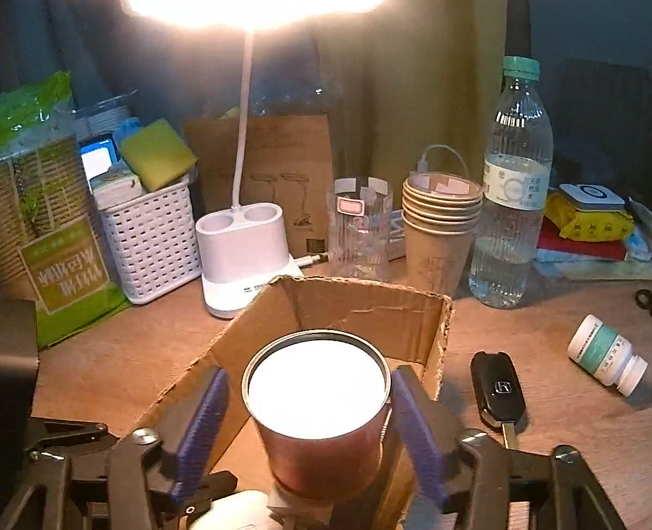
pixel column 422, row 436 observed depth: 8 cm
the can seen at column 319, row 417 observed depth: 11 cm
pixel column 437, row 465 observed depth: 7 cm
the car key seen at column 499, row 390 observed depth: 20 cm
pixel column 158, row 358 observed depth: 26 cm
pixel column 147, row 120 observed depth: 42 cm
